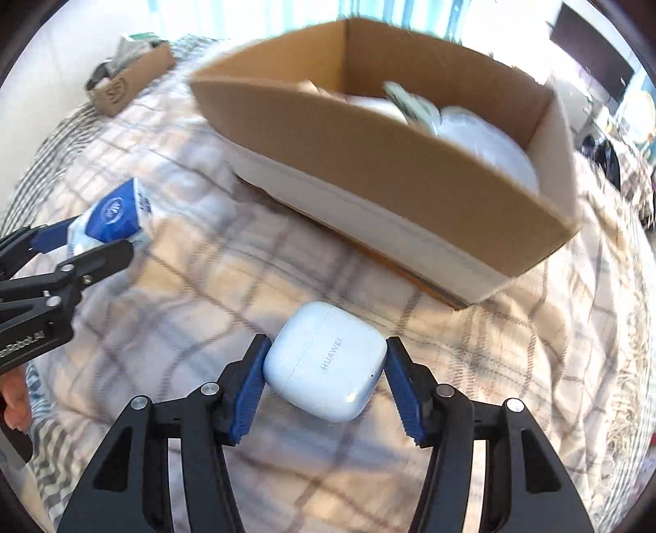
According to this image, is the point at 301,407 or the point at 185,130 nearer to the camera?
the point at 301,407

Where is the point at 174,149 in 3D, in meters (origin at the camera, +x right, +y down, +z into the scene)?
(-0.166, -0.136, 0.212)

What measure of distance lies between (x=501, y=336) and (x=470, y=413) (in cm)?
12.1

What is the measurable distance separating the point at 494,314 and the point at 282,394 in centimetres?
15.5

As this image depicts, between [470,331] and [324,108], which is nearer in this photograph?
[324,108]

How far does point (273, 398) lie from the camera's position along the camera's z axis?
0.399 feet

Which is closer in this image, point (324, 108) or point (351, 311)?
point (324, 108)

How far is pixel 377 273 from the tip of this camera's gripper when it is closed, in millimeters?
61

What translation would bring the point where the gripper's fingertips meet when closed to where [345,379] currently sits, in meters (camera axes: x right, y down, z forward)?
(0.006, 0.005, -0.035)

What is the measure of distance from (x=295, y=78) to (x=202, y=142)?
112 mm

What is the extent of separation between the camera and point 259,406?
0.12 metres

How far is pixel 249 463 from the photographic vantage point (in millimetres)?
104

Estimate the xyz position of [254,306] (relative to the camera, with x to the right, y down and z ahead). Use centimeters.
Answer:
(-4.8, 2.0, 16.2)

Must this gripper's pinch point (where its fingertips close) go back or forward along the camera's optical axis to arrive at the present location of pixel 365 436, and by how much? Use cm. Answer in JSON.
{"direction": "back", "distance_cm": 2.0}

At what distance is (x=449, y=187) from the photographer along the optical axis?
0.08 meters

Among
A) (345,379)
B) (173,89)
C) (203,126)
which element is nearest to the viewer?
(345,379)

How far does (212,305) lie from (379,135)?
0.480 feet

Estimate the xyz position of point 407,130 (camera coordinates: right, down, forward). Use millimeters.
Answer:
(26, -47, 69)

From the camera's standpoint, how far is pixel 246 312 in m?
0.16

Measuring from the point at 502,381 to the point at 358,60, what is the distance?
322mm

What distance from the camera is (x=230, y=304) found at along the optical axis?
162 millimetres

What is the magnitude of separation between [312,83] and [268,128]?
0.14 metres

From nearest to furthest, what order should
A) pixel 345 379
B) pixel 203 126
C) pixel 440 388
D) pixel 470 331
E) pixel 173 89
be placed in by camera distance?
pixel 440 388 → pixel 345 379 → pixel 470 331 → pixel 203 126 → pixel 173 89

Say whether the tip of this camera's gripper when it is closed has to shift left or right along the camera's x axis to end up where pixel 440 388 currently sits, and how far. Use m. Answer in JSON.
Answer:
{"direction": "right", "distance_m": 0.036}

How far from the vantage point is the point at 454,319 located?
0.513 feet

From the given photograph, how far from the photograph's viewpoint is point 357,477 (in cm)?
9.6

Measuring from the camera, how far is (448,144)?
0.211ft
